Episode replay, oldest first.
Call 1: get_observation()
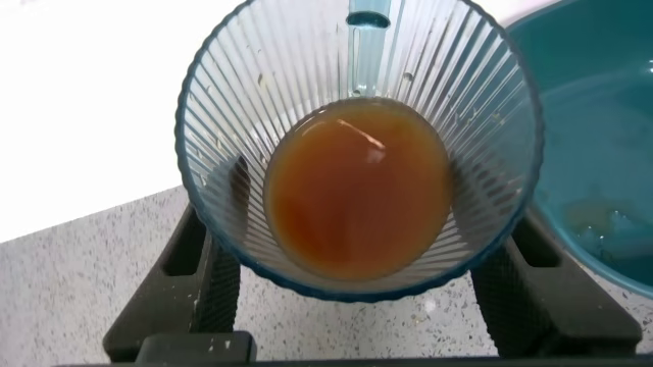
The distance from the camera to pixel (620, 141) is 26.2cm.
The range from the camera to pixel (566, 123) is 27.9cm.
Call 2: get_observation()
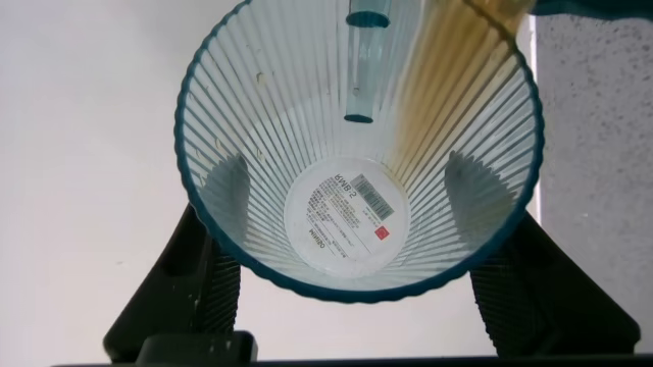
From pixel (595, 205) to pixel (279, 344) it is 41.2cm.
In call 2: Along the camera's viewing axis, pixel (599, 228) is 34.7cm out.
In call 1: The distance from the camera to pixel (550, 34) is 24.5cm.
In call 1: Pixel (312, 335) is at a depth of 28.1cm.
